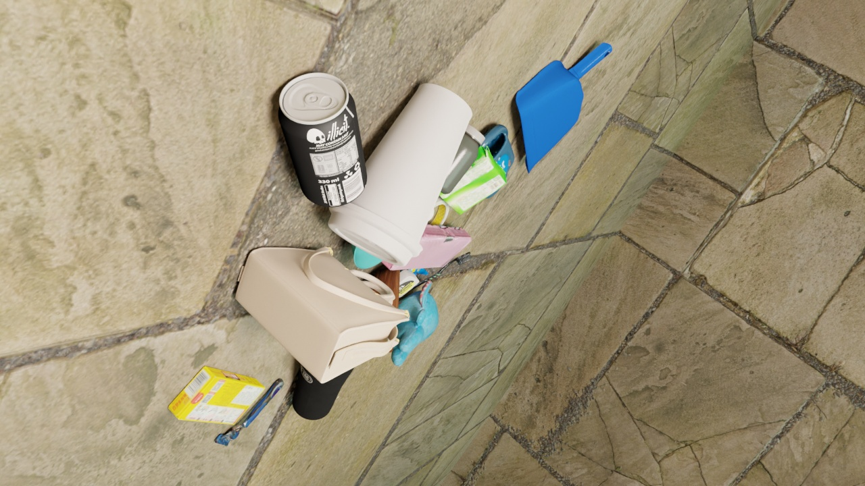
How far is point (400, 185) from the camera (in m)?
0.74
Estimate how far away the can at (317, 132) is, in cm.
68.5
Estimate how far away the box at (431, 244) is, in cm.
109.6
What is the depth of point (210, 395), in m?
0.89
